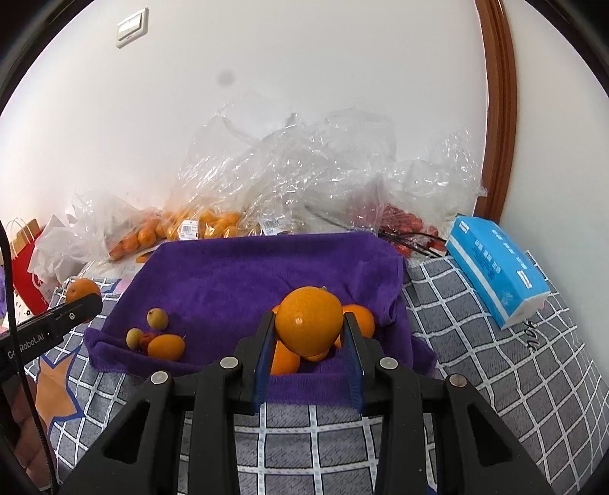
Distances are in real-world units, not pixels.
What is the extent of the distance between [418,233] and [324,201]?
0.15 m

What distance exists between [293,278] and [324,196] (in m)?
0.12

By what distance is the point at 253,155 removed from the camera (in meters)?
0.37

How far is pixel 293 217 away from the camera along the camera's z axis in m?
0.34

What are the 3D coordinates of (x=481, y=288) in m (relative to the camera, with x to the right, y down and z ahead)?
(0.213, 0.036, 0.230)

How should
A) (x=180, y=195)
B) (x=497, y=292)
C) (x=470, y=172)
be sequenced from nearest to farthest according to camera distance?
(x=497, y=292)
(x=470, y=172)
(x=180, y=195)

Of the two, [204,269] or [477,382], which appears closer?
[477,382]

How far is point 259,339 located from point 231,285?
21.8 cm

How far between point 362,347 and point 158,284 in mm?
309

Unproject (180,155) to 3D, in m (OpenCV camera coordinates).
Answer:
(-0.261, -0.212, 0.393)

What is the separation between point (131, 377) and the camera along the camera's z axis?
0.18m

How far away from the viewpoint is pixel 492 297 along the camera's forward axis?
0.21 m

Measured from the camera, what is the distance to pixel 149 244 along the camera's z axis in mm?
393

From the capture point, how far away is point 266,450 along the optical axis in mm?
136

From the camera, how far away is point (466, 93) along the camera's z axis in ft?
1.05

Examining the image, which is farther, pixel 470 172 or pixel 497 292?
pixel 470 172

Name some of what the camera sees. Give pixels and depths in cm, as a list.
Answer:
- smoother orange [309, 321]: 9.9 cm
- blue tissue box [499, 267]: 20.1 cm

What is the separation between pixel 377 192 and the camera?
295mm
